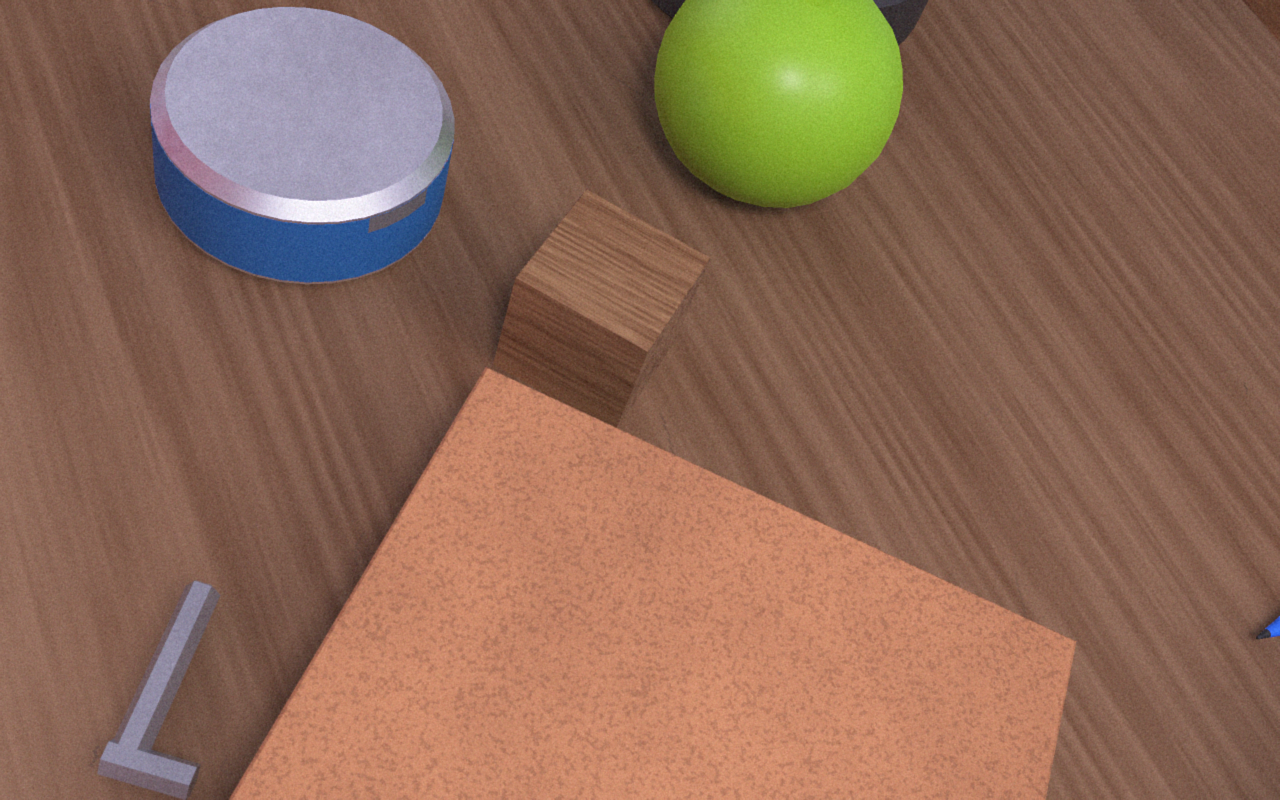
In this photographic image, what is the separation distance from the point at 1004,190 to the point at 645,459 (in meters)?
0.219

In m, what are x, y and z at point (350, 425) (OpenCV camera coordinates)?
(-0.079, 0.007, 0.380)

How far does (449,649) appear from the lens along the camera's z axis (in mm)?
307

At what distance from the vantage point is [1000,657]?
34.0 centimetres

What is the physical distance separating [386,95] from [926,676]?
0.728 ft

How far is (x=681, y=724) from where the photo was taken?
31.0 cm

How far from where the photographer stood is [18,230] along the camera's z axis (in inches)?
15.35

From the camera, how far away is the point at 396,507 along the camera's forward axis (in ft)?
1.211

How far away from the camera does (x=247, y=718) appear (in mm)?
328

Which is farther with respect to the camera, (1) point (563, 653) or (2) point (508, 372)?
(2) point (508, 372)

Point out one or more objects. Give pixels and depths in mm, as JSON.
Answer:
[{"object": "cube", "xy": [598, 308], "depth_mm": 371}]

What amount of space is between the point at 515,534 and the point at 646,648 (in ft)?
0.134

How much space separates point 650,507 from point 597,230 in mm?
88

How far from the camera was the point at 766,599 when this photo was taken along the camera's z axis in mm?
333

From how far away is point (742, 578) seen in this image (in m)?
0.335

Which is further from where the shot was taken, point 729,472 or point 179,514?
point 729,472

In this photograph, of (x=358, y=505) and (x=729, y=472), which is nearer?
(x=358, y=505)

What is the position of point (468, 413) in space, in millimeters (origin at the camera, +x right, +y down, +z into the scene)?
(-42, 3, 343)
